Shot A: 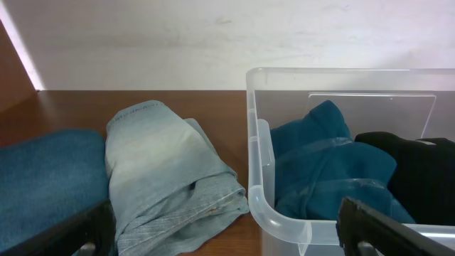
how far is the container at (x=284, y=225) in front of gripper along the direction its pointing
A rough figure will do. 32 millimeters
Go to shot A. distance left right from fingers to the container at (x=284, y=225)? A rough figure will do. Right by 36 millimeters
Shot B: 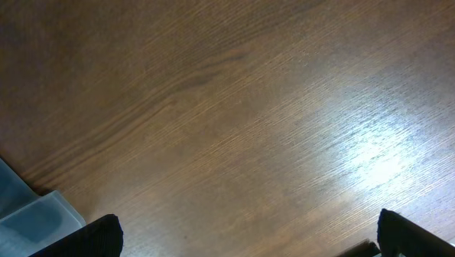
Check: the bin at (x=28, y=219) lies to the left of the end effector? Yes
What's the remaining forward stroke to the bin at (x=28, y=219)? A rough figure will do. 145 millimeters
